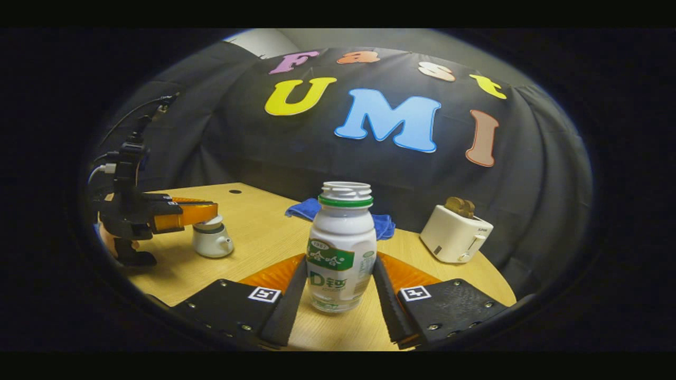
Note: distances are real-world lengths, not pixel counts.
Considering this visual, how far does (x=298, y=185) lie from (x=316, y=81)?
55.5 cm

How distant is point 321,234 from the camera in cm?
12.0

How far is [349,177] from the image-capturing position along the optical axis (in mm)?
617

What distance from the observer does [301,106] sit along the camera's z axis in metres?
0.627

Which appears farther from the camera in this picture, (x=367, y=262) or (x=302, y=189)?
(x=302, y=189)

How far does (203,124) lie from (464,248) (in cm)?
131.4

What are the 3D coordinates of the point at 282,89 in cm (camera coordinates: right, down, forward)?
(-25.4, -65.1, 64.3)

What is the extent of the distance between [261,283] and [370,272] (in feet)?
0.287

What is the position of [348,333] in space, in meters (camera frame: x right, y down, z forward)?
(0.018, 0.172, 0.152)

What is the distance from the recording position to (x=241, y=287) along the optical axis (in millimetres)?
76

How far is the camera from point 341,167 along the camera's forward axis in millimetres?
620

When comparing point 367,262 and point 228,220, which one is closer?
point 367,262

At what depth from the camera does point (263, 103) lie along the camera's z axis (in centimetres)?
70.3

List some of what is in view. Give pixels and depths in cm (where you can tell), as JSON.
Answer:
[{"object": "water bottle", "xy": [341, 248]}, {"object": "teapot lid", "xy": [208, 224], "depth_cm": 19.8}]

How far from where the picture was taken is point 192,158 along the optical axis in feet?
2.418

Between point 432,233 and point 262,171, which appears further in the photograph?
point 262,171

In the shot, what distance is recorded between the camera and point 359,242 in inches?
4.57

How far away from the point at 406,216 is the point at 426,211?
73mm
